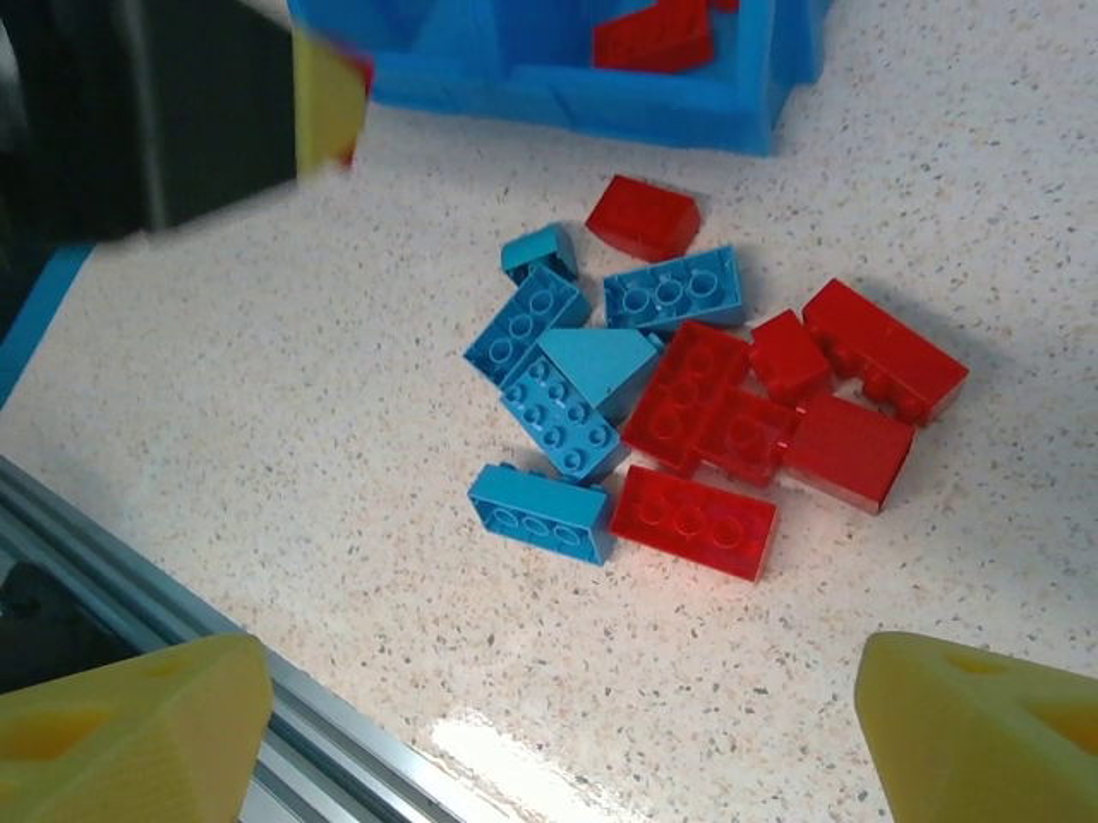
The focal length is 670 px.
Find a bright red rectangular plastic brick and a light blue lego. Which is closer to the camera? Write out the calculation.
Bright red rectangular plastic brick: pixel (649, 222), depth ≈ 33.1 cm
Light blue lego: pixel (555, 515), depth ≈ 29.0 cm
Comparison: 29.0 < 33.1
Answer: light blue lego
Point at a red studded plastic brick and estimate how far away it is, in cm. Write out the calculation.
Location: (711, 527)
Endpoints: (622, 499), (768, 544)
Size in pixels = √((768 − 622)² + (544 − 499)²) = 153 px
Actual size ≈ 6.3 cm
Depth = focal length × actual size ÷ size in pixels = 670 × 6.3 ÷ 153 = 27.6 cm
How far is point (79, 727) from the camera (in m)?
0.070
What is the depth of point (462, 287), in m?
0.394
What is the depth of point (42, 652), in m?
0.388
